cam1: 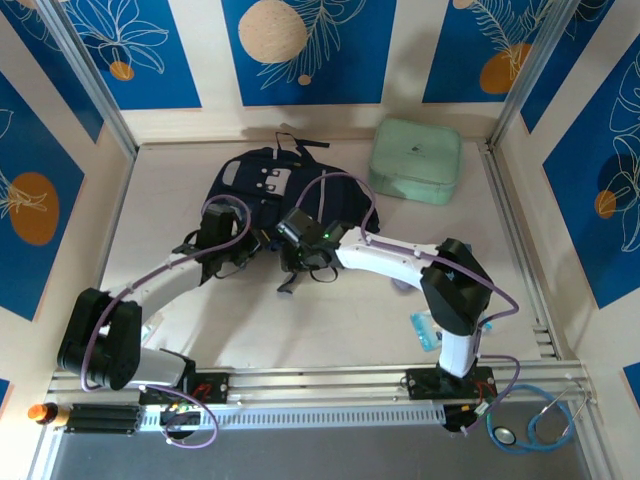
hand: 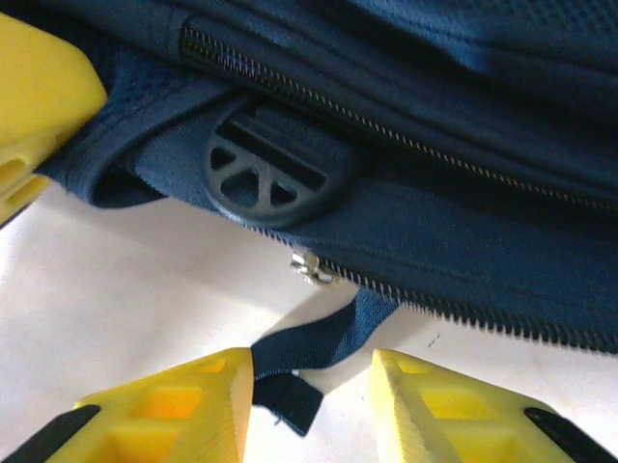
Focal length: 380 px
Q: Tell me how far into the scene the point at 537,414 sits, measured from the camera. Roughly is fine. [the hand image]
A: 6 centimeters
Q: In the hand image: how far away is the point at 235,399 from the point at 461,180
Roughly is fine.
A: 8 centimeters
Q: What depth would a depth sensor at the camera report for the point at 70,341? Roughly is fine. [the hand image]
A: 22 centimeters
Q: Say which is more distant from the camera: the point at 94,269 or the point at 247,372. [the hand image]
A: the point at 94,269
